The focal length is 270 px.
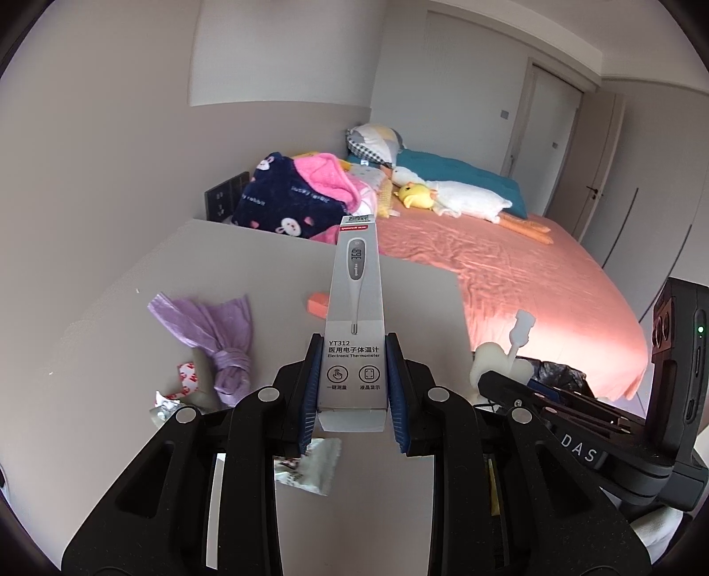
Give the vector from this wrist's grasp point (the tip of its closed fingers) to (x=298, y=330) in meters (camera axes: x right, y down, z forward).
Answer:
(-0.060, 0.017, 0.152)

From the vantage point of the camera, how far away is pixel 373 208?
3.090 feet

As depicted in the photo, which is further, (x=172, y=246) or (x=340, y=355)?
(x=172, y=246)

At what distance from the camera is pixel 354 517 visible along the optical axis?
0.14 m

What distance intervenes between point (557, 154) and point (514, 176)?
927 mm

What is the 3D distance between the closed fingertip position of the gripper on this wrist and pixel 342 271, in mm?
45

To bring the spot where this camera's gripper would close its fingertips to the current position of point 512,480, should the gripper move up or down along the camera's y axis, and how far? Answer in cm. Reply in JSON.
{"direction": "down", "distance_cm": 1.6}

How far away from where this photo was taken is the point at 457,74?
6.688ft

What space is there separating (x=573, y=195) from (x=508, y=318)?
2525 millimetres

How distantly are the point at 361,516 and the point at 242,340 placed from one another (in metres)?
0.19

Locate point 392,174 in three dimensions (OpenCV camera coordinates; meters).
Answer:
(0.224, -0.663, 1.591)

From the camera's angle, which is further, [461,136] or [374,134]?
[461,136]

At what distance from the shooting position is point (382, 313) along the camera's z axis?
0.12 meters

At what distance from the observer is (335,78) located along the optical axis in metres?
1.04

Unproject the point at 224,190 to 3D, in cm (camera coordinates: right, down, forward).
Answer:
(-28.5, -19.8, 52.1)

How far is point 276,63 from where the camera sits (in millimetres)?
529

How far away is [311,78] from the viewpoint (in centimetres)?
78.8

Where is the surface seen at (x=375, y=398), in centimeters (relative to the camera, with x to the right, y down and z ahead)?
(0.7, 4.3, 9.5)

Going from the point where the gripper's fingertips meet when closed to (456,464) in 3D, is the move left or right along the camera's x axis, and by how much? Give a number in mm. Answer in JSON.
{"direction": "right", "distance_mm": 24}

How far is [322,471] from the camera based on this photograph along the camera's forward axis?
0.506ft

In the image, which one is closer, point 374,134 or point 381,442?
point 381,442

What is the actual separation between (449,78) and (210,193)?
2.77m

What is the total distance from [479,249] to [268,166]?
997 millimetres

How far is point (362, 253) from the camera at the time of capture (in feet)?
0.53

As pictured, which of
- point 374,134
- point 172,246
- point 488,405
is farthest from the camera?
point 374,134

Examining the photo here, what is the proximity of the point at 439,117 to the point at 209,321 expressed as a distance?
2913 mm

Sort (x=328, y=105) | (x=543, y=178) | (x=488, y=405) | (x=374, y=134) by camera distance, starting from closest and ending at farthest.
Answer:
(x=488, y=405) → (x=328, y=105) → (x=374, y=134) → (x=543, y=178)
